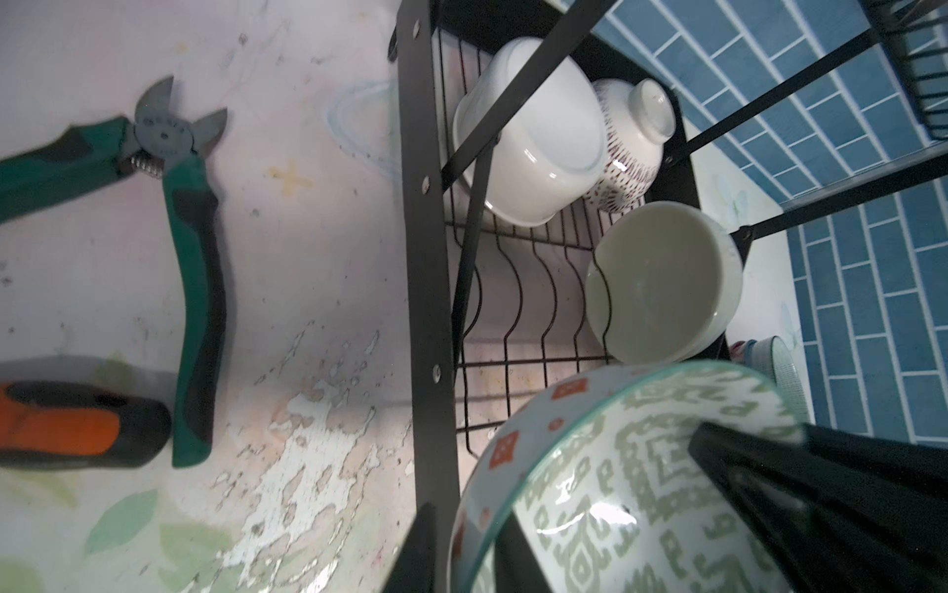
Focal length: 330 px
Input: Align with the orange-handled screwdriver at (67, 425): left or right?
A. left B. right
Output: A. left
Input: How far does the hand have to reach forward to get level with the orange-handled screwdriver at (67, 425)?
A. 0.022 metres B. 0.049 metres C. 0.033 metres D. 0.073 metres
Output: C. 0.033 metres
